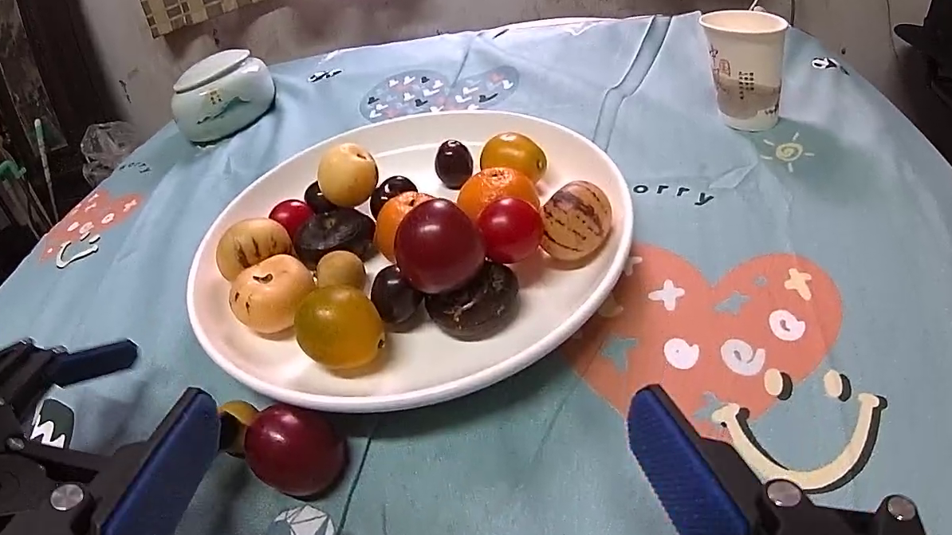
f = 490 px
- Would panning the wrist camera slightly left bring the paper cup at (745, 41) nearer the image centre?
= no
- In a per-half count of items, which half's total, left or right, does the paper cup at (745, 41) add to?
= right
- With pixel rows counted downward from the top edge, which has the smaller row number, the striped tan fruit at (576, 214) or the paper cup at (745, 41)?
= the paper cup
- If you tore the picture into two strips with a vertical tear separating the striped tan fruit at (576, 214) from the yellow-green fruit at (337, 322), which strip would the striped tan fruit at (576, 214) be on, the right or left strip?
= right
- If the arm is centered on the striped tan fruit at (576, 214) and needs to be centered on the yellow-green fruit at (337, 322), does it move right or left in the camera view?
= left
